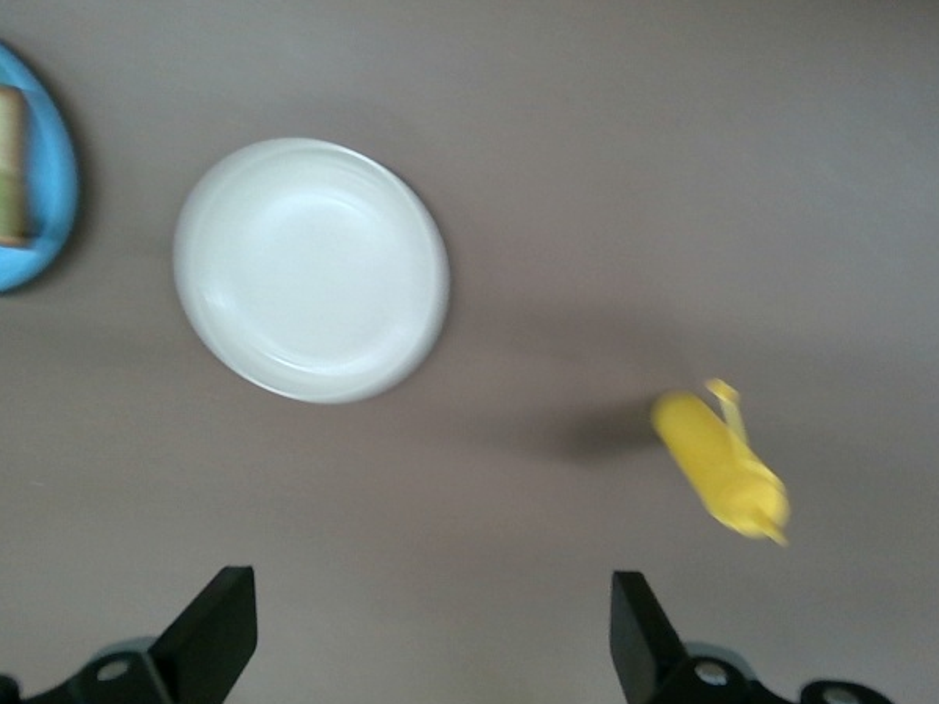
- Please report the distance between the fingertips and the yellow squeeze bottle at pixel <723, 464>.
- It measures 0.298 m.
